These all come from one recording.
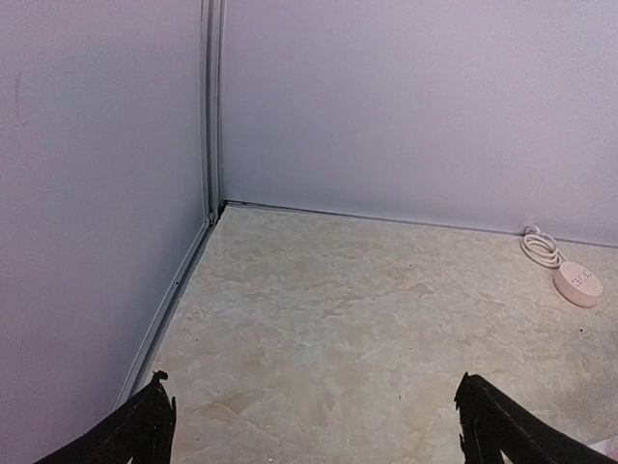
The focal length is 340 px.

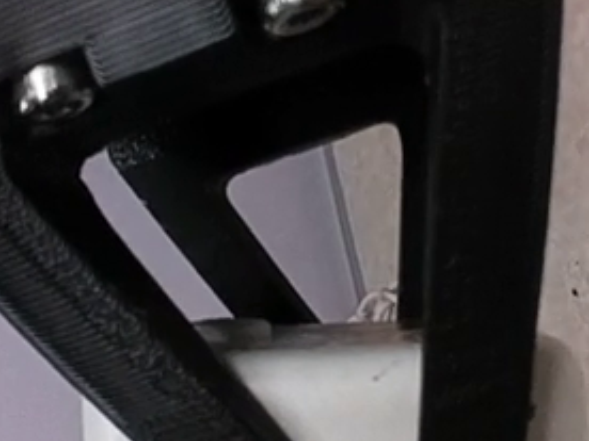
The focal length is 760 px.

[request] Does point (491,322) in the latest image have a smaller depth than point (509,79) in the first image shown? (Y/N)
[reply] Y
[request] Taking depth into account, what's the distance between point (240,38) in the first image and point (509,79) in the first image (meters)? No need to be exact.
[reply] ~0.49m
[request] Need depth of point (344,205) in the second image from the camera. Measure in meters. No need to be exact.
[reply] ~0.85m
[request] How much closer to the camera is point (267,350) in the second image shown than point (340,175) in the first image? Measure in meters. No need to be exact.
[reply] 0.56m
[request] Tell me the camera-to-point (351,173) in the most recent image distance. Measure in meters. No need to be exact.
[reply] ~0.84m
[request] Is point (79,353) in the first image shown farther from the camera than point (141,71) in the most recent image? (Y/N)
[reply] Y
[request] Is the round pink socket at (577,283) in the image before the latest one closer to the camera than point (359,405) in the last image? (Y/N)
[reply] N
